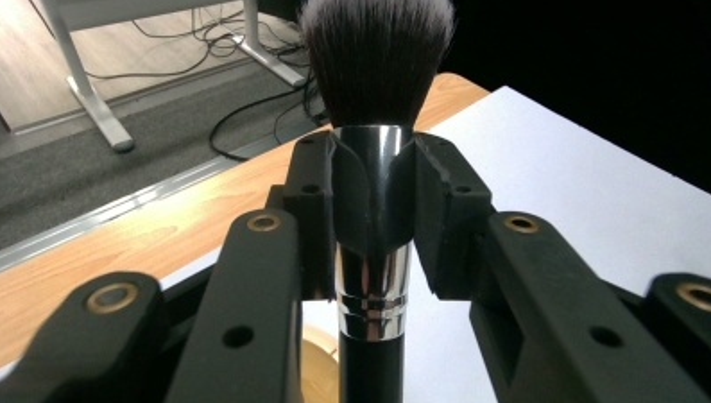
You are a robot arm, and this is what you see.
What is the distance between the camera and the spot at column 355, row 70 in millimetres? Estimated at 98 millimeters.
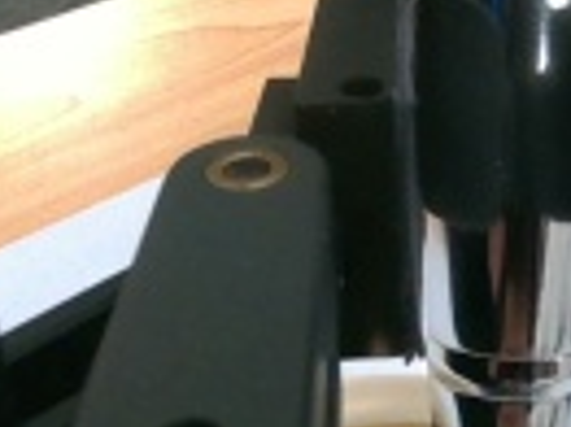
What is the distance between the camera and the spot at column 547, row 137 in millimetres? Estimated at 99 millimeters.
